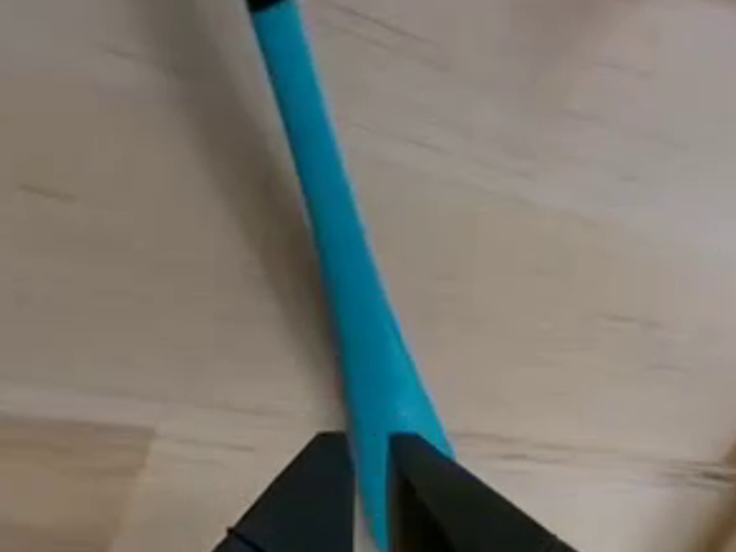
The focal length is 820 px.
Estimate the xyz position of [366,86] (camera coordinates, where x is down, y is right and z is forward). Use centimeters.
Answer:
(-2.4, 0.0, 10.6)

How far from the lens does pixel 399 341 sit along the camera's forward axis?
12.8 cm

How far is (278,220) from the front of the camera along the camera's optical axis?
0.112 metres

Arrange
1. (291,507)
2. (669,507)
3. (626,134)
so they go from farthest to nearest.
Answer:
(669,507) → (626,134) → (291,507)

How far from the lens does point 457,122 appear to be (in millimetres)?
114

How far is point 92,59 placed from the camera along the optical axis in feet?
0.301

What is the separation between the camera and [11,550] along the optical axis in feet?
0.414

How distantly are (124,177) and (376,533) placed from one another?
0.283 feet

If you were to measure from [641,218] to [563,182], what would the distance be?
1.8cm

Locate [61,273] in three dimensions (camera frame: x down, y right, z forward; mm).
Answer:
(0, -40, 104)

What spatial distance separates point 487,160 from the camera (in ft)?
0.391

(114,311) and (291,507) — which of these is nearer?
(291,507)

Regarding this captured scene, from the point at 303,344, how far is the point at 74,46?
0.180ft

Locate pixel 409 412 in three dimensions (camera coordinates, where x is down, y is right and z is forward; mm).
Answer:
(23, 7, 136)

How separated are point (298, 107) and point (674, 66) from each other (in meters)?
0.058

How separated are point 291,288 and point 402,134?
0.027 meters

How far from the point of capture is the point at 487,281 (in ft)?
0.432

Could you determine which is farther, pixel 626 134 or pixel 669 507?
pixel 669 507

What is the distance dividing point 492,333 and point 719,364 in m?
0.056

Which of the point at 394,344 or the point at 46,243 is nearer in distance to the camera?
the point at 46,243

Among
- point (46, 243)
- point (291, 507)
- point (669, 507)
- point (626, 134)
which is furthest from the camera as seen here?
point (669, 507)

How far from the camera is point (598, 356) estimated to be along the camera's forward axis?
0.151 metres

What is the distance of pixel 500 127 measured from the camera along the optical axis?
11.7cm
